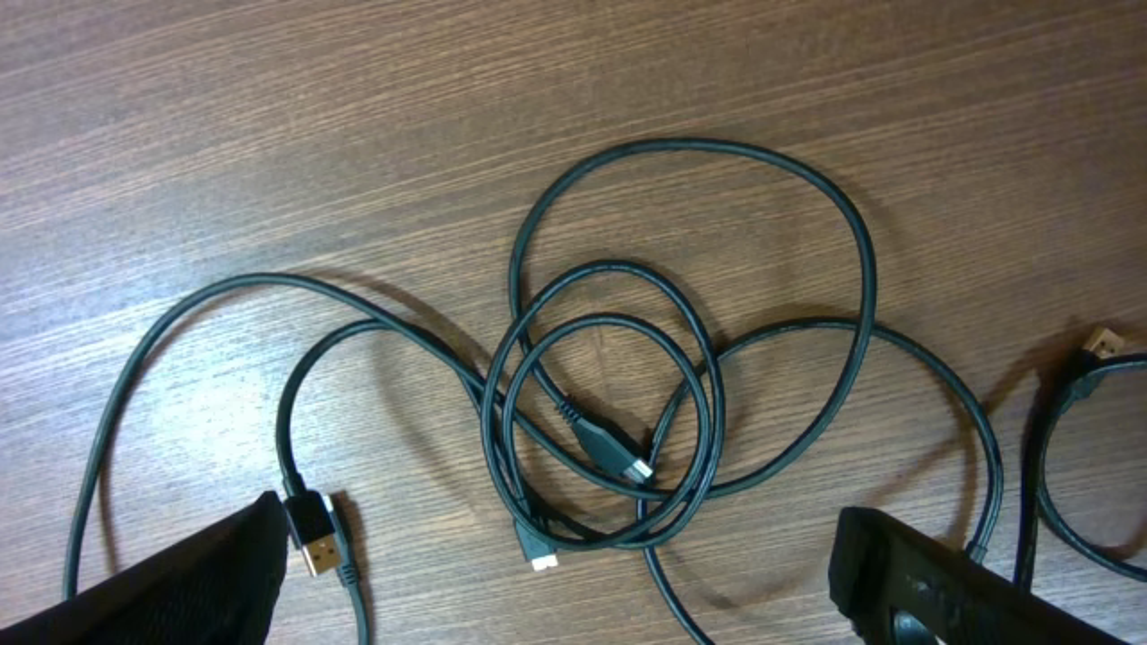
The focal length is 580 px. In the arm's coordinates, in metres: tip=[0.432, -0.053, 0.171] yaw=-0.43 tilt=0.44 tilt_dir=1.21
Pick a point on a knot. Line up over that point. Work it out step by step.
Knot: pixel (610, 395)
Spot straight below the gripper: (582, 400)
Offset right in the picture ≈ 0.013 m
Offset up in the picture ≈ 0.003 m
Picture right, in the arm's axes = (cos(yaw), sin(yaw)) = (cos(-0.43), sin(-0.43)) = (0.909, -0.417)
Picture up, in the arm's axes = (-sin(yaw), cos(yaw)) = (0.417, 0.909)
Move = offset right × picture right + offset up × picture up = 0.013 × (0.909, -0.417) + 0.003 × (0.417, 0.909) = (0.013, -0.003) m
Goal = tip + move = (0.432, -0.053) + (0.013, -0.003) = (0.445, -0.056) m
Distance to move = √(0.013² + (-0.003)²) = 0.013 m
Already lined up (within 0.02 m)? 0.013 < 0.02, so yes
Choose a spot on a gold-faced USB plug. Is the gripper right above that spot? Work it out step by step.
Gold-faced USB plug: pixel (314, 531)
Spot straight below the gripper: (582, 400)
Offset right in the picture ≈ -0.126 m
Offset up in the picture ≈ -0.061 m
Picture right, in the arm's axes = (cos(yaw), sin(yaw)) = (cos(-0.43), sin(-0.43)) = (0.909, -0.417)
Picture up, in the arm's axes = (-sin(yaw), cos(yaw)) = (0.417, 0.909)
Move = offset right × picture right + offset up × picture up = -0.126 × (0.909, -0.417) + (-0.061) × (0.417, 0.909) = (-0.140, -0.003) m
Goal = tip + move = (0.432, -0.053) + (-0.140, -0.003) = (0.292, -0.056) m
Distance to move = √((-0.140)² + (-0.003)²) = 0.140 m
Lined up (within 0.02 m)? 0.140 ≥ 0.02, so no
